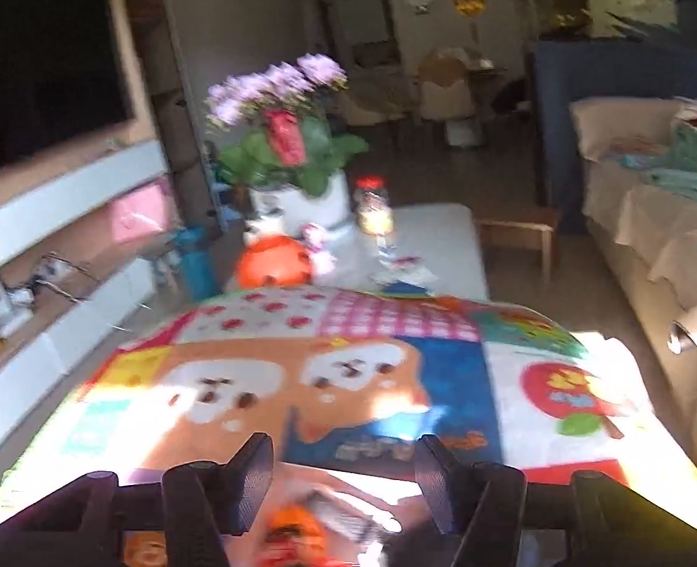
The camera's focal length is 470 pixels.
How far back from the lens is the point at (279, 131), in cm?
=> 113.7 centimeters.
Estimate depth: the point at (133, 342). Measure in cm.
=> 62.2 centimeters.
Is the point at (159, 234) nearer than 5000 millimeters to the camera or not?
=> Yes.
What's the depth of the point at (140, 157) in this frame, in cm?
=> 218.6 centimeters.
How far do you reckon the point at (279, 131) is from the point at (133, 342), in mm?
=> 711 millimeters.
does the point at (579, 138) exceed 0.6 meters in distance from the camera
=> Yes.
